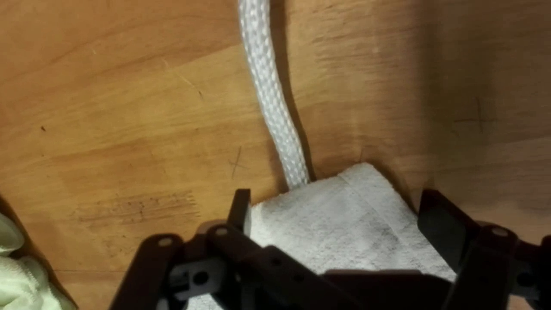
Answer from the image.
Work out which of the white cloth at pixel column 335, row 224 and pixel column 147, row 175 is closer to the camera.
white cloth at pixel column 335, row 224
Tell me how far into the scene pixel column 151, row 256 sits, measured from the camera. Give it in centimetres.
9.6
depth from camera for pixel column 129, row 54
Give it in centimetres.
19.4
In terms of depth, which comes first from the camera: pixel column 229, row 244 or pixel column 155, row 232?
pixel column 229, row 244
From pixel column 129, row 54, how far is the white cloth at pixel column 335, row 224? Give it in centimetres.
15.9
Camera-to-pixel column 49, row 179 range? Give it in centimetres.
28.0
